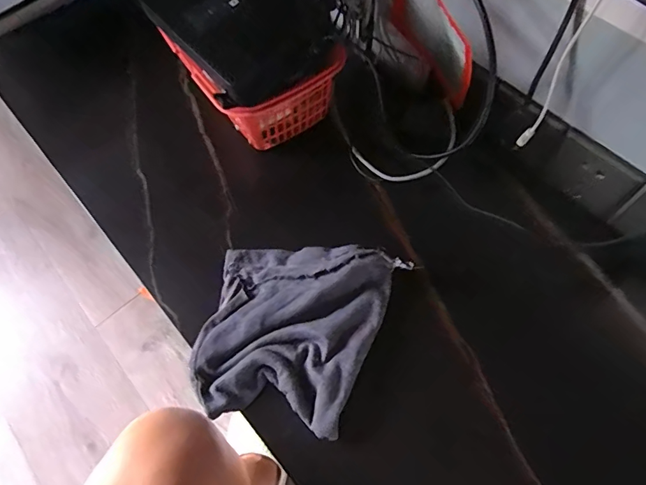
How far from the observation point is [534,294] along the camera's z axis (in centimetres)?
50.2

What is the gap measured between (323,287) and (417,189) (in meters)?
0.16

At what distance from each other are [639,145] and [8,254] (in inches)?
43.61

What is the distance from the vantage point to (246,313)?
43.3 centimetres

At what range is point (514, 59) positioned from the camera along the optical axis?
0.43 m

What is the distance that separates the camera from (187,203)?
673mm

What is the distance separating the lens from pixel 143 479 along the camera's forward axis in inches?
13.01

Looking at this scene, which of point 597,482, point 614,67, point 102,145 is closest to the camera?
point 614,67

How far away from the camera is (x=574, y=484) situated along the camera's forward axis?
45.6cm

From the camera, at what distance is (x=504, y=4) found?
0.42m

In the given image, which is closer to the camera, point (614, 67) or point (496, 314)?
point (614, 67)

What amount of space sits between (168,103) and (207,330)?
33.2 cm

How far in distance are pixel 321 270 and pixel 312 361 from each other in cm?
8.5

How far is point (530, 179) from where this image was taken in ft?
1.57

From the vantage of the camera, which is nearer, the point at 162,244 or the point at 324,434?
the point at 324,434

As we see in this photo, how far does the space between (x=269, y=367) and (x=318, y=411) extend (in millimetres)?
59

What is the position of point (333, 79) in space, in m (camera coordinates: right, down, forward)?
(0.011, -0.176, 0.487)

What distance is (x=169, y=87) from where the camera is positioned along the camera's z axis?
58.7 centimetres

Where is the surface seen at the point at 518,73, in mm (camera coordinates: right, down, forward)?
(189, -163, 436)

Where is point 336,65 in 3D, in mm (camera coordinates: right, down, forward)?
(14, -182, 464)

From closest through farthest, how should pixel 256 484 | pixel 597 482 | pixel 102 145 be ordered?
1. pixel 597 482
2. pixel 102 145
3. pixel 256 484

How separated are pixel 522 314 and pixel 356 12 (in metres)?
0.39
